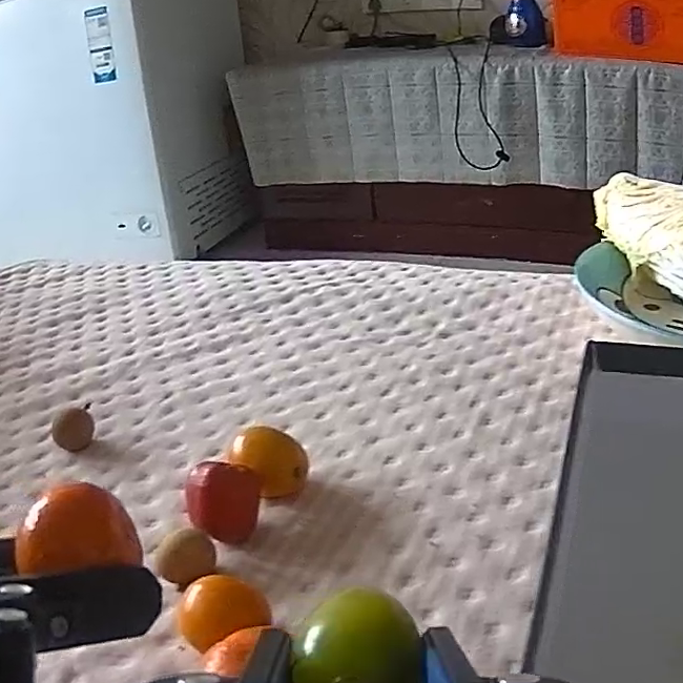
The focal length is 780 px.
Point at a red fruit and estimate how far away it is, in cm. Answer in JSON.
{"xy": [222, 499], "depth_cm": 31.9}
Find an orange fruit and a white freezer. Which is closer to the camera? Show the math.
Orange fruit: pixel (270, 459), depth ≈ 34.3 cm
White freezer: pixel (70, 109), depth ≈ 174.9 cm
Comparison: 34.3 < 174.9
Closer: orange fruit
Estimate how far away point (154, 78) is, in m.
1.691
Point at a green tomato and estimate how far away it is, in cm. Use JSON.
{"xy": [355, 667], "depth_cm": 12.9}
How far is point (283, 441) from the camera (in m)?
0.349
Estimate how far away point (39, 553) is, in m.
0.193
